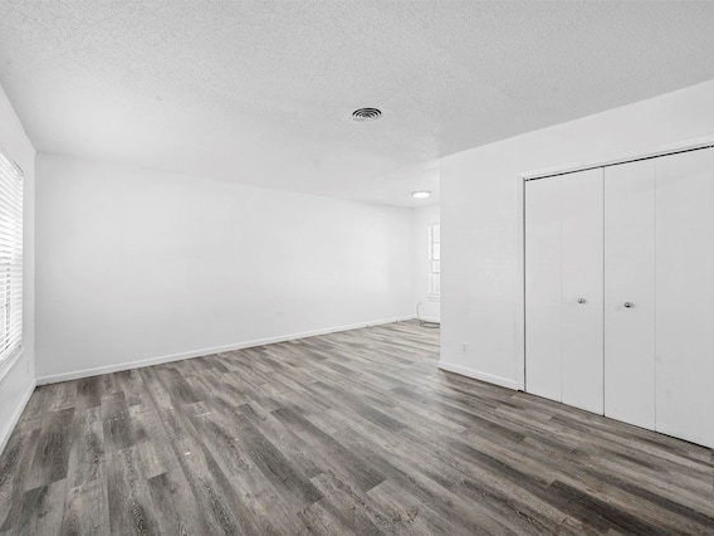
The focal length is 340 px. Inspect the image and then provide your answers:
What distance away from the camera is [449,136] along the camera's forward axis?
3472 millimetres

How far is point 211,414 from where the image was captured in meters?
3.02

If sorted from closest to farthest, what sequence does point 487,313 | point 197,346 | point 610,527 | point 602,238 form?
point 610,527, point 602,238, point 487,313, point 197,346

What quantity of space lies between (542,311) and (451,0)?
2.74 metres

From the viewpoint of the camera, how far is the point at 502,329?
363 centimetres

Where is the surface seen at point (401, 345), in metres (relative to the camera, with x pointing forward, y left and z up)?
(5.49, -0.70, -1.23)

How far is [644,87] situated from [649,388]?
7.48ft

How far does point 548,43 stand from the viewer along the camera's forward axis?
2.04m

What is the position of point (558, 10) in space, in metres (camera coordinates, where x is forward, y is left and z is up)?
(1.78, -1.03, 1.32)

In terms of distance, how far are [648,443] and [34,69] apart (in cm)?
494

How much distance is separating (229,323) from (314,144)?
3050mm

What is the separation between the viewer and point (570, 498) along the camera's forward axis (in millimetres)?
1918

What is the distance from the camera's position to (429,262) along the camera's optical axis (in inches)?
305

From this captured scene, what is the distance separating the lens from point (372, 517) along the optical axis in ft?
5.85

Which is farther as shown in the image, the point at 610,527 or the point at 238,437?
the point at 238,437

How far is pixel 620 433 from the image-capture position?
2669 millimetres

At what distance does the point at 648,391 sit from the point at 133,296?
543cm

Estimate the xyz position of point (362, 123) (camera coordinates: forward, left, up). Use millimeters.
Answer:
(3157, -49, 1319)

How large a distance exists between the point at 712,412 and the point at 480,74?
9.41 feet

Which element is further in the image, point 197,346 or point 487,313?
point 197,346

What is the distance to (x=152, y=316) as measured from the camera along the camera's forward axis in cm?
451

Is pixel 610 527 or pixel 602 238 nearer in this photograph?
pixel 610 527

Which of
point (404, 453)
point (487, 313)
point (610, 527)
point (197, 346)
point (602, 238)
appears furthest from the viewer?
point (197, 346)
